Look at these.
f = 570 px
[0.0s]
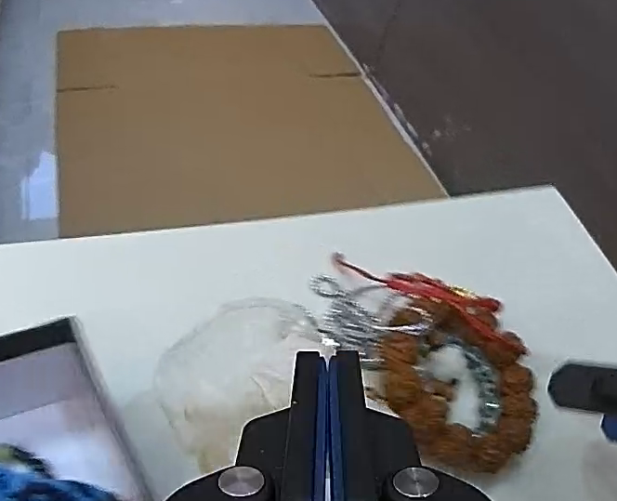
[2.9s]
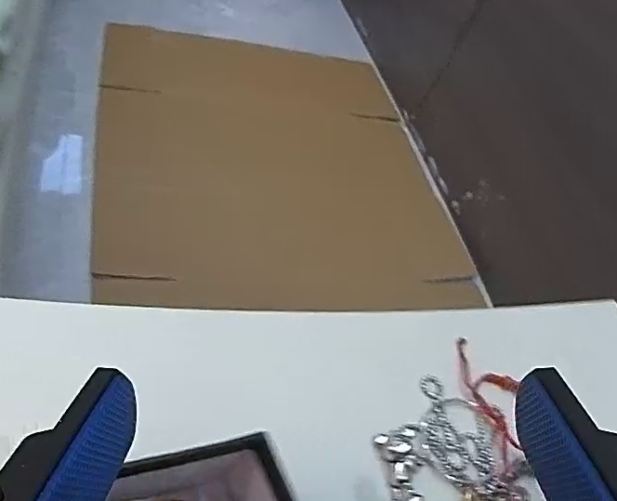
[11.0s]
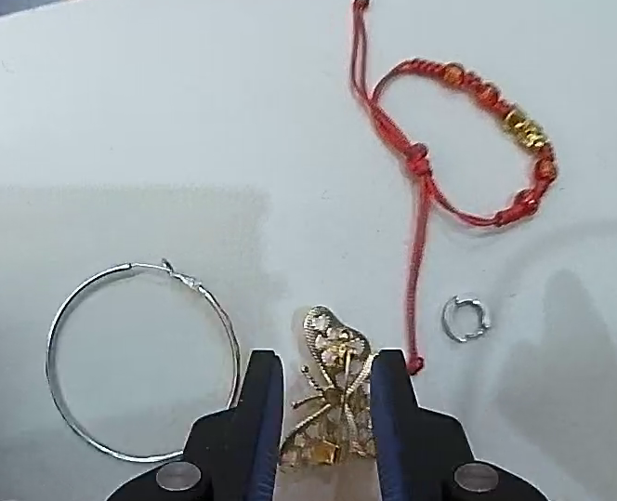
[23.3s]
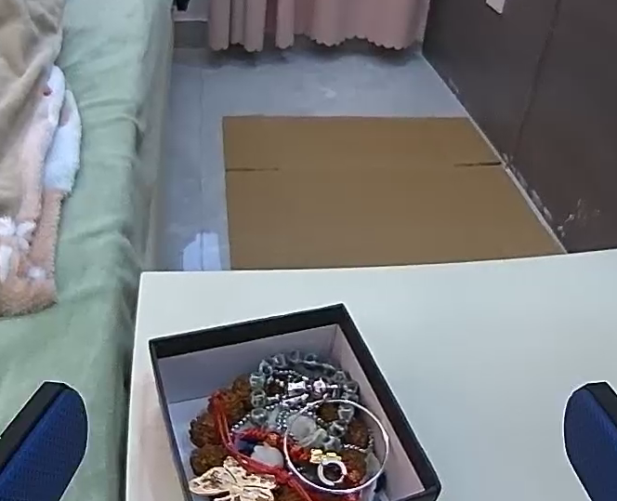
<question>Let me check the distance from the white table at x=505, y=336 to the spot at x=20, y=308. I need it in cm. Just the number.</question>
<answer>32.2</answer>
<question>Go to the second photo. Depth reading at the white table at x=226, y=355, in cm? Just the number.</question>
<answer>27.6</answer>
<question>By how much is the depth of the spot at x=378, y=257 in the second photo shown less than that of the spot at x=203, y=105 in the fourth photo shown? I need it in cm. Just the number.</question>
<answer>46.9</answer>
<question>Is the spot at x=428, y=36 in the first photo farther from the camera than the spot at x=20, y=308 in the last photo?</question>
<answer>Yes</answer>
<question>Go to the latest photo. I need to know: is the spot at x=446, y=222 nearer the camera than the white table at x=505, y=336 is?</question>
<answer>No</answer>
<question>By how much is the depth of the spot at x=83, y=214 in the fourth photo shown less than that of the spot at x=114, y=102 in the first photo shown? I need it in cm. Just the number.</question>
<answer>59.3</answer>
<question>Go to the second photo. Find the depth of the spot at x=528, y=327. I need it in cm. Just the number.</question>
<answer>36.0</answer>
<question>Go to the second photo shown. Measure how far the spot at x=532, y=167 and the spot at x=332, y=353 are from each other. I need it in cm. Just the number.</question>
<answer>76.7</answer>
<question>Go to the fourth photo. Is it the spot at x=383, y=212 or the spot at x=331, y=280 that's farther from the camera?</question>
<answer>spot at x=383, y=212</answer>
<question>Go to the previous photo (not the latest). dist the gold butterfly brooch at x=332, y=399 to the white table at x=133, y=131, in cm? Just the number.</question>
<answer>9.0</answer>
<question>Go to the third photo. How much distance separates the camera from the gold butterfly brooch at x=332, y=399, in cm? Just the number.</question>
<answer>14.0</answer>
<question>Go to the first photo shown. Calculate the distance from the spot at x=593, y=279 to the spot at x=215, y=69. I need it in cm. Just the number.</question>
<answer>99.6</answer>
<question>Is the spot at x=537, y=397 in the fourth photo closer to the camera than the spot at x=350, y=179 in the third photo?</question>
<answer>No</answer>
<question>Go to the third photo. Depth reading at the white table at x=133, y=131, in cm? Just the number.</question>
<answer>15.2</answer>
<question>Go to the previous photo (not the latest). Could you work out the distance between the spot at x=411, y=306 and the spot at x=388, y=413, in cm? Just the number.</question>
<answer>5.3</answer>
